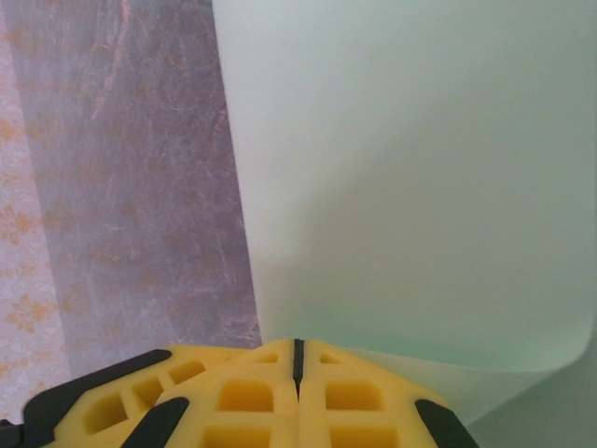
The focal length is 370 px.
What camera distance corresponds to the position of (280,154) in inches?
4.31

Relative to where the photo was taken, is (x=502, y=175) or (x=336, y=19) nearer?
(x=502, y=175)

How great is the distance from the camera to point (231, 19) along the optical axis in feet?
0.38

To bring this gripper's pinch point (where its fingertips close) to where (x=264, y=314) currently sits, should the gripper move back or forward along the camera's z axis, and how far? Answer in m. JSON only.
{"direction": "forward", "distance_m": 0.035}

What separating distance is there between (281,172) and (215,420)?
0.231ft

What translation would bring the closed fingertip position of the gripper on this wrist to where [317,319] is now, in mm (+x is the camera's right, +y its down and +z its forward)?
(4, -6, 15)

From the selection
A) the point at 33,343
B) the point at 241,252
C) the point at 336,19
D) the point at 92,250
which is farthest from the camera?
the point at 33,343

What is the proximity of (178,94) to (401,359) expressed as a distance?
0.13 meters

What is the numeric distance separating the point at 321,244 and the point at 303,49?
0.05m

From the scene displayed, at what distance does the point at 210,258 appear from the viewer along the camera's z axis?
15.4cm

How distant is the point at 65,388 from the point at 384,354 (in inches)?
3.52

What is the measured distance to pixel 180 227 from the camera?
0.17 metres

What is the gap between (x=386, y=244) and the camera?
0.09 m

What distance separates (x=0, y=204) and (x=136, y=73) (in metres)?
0.52

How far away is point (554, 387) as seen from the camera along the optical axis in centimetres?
6.4

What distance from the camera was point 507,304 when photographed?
0.223 ft

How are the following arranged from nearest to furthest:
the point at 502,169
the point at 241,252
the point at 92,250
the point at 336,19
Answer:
the point at 502,169 → the point at 336,19 → the point at 241,252 → the point at 92,250

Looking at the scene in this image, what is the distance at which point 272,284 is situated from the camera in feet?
0.40

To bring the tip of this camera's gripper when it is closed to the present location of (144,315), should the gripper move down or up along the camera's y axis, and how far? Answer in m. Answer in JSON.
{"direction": "down", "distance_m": 0.025}

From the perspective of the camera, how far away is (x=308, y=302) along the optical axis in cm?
11.1

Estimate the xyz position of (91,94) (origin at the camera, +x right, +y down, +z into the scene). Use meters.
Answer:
(-0.144, -0.087, 0.248)

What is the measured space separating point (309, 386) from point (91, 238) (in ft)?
0.99

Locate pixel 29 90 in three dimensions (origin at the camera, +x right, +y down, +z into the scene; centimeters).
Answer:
(-33.3, -15.9, 44.0)

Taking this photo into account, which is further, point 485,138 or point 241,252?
point 241,252

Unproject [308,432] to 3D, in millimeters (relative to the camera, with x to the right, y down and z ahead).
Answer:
(1, 32, 55)

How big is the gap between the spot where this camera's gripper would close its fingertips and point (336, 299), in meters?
0.02

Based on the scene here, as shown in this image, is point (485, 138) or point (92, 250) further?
point (92, 250)
